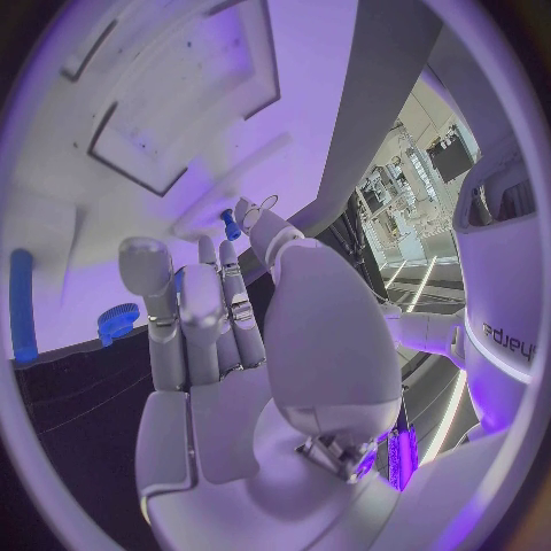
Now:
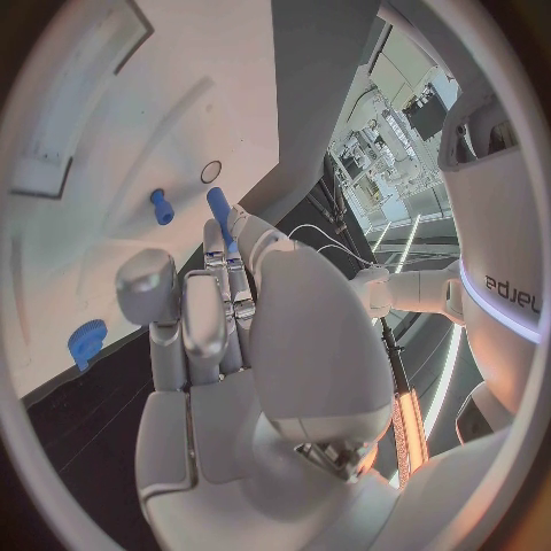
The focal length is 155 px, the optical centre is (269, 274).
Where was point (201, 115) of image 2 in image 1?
[276, 157]
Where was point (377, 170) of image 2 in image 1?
[397, 207]
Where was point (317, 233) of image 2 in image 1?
hidden
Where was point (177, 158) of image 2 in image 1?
[249, 186]
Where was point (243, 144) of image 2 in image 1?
[296, 182]
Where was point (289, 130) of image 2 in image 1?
[331, 173]
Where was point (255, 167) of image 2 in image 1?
[298, 200]
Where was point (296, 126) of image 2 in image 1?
[336, 171]
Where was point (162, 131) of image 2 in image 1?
[247, 163]
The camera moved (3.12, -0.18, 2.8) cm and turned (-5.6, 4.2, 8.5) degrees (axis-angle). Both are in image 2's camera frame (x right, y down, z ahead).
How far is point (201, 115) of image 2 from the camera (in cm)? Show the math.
In image 1: (276, 157)
Lens distortion: too large to triangulate
Depth by eye ≈ 7.7 cm
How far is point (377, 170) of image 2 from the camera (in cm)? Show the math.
In image 1: (397, 207)
Lens distortion: too large to triangulate
Depth by eye ≈ 260.2 cm
